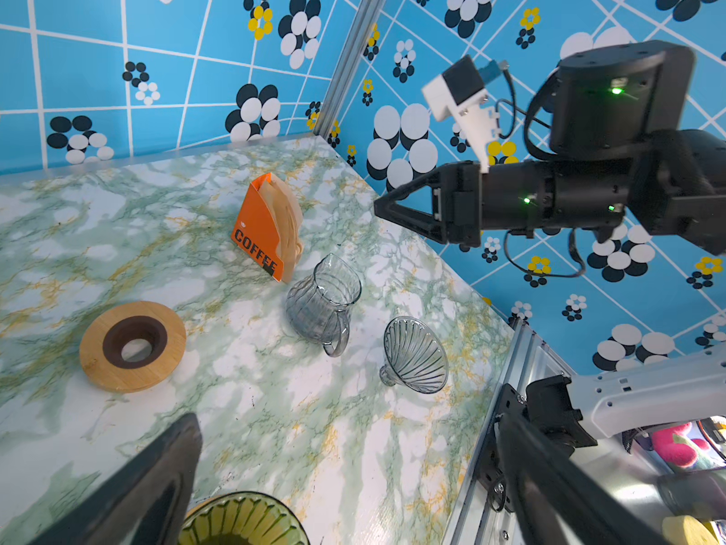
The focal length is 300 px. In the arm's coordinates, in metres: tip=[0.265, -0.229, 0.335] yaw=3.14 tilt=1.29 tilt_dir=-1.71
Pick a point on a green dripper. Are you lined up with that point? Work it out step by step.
Green dripper: pixel (242, 519)
Going straight down, the gripper lands at: (243, 509)
Error right in the image ~ 0.006 m
Error up in the image ~ -0.001 m
Image right, in the arm's axes = (cos(yaw), sin(yaw)) = (cos(3.14), sin(3.14)) = (-1.000, 0.002)
Image up, in the arm's axes = (-sin(yaw), cos(yaw)) = (-0.002, -1.000)
Move = error right * image right + error up * image up = 0.006 * (-1.000, 0.002) + (-0.001) * (-0.002, -1.000) = (-0.006, 0.001) m
Goal = tip + move = (0.265, -0.229) + (-0.006, 0.001) = (0.259, -0.228) m
Distance to move = sqrt((-0.006)**2 + 0.001**2) = 0.006 m
Lined up (within 0.02 m)? 0.006 < 0.02, so yes
